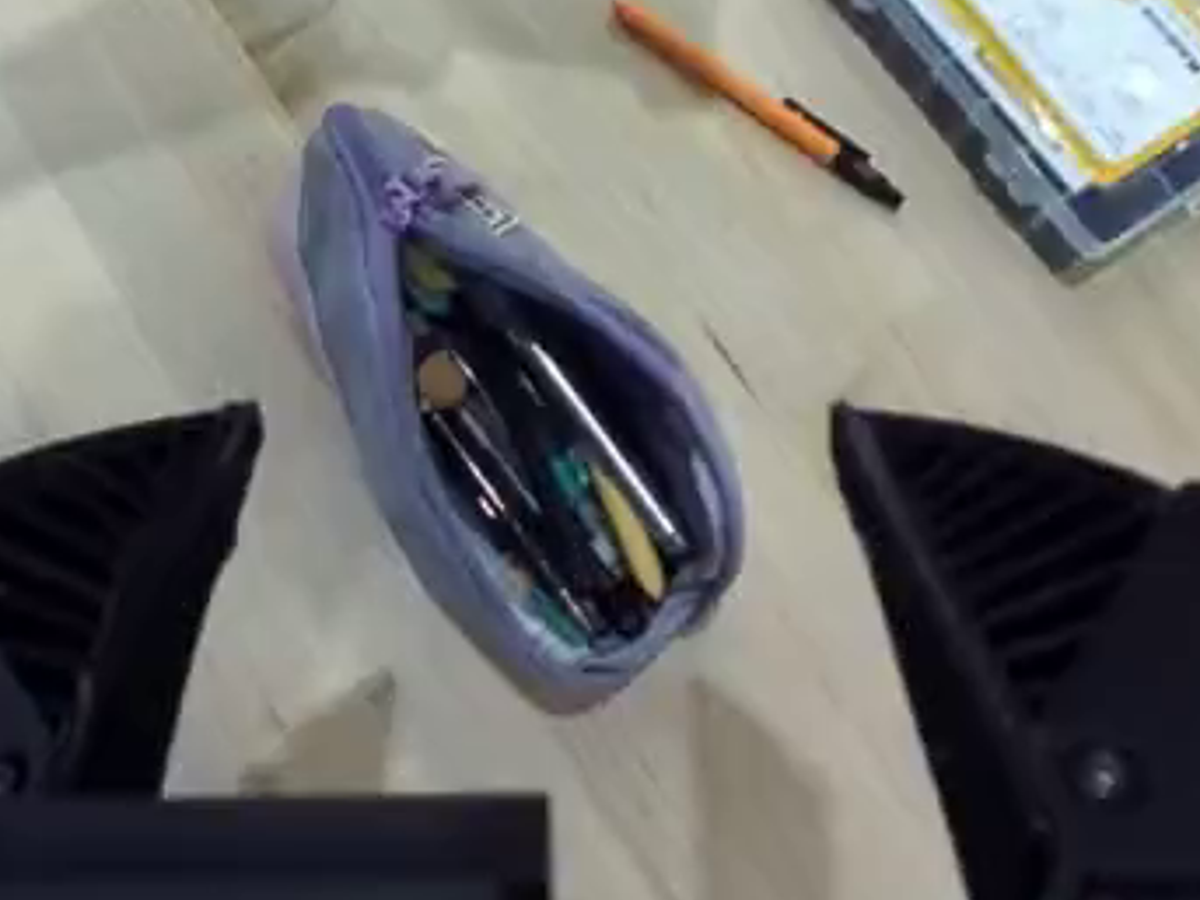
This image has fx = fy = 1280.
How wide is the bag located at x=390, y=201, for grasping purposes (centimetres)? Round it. about 10 centimetres
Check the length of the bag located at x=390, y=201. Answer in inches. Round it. about 8 inches
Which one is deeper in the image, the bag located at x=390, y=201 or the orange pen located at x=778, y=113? the orange pen
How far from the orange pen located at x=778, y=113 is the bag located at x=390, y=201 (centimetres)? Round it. about 20 centimetres
